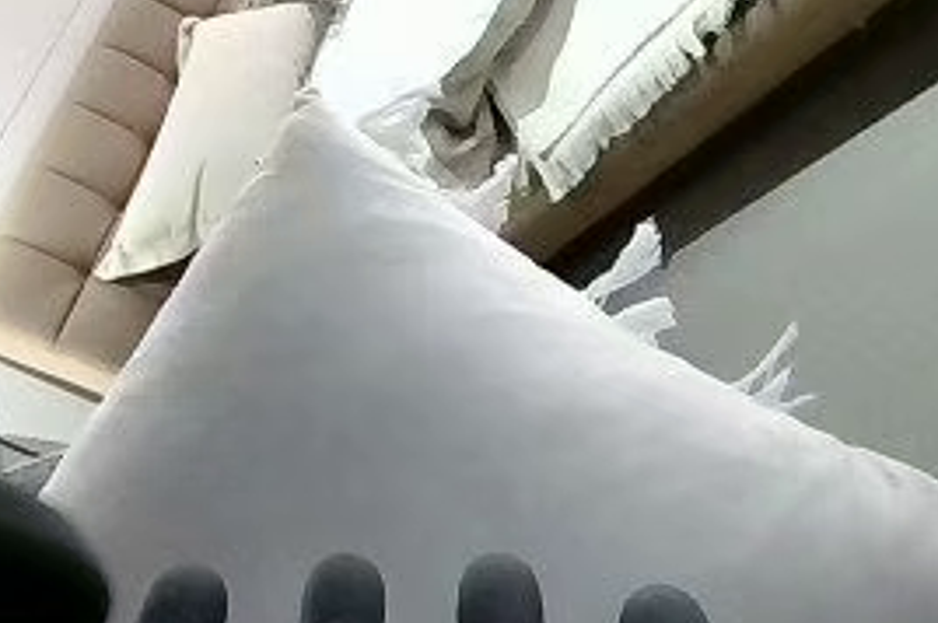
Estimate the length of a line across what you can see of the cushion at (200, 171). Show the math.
True size ≈ 59.9 cm
Edge pixels: (167, 265), (258, 8)
Size in the image = √((258 − 167)² + (265 − 8)²) = 273 px
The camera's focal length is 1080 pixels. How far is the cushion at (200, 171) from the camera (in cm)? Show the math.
Depth = focal length × true size ÷ size in the image = 1080 × 59.9 ÷ 273 = 237.0 cm
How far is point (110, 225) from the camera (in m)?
2.281
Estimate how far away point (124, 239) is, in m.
2.202
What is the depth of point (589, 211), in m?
1.403
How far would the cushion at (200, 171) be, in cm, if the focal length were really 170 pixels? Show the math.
Depth = focal length × true size ÷ size in the image = 170 × 59.9 ÷ 273 = 37.3 cm
